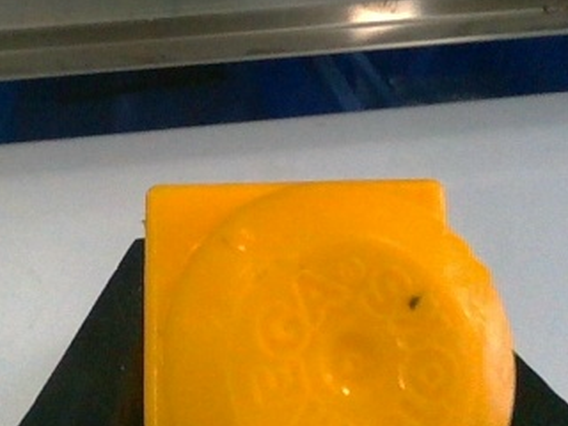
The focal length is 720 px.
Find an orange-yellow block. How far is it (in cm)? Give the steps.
Position in the image: (318, 357)
Edge pixels: (148, 349), (512, 349)
Apparent span = 512 - 148 = 364 px
Actual span ≈ 3.4 cm
Distance from the camera = focal length * actual span / apparent span = 720 * 3.4 / 364 = 6.7 cm
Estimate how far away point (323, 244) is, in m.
0.066
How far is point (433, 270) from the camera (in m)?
0.065
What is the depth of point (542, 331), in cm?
36.6
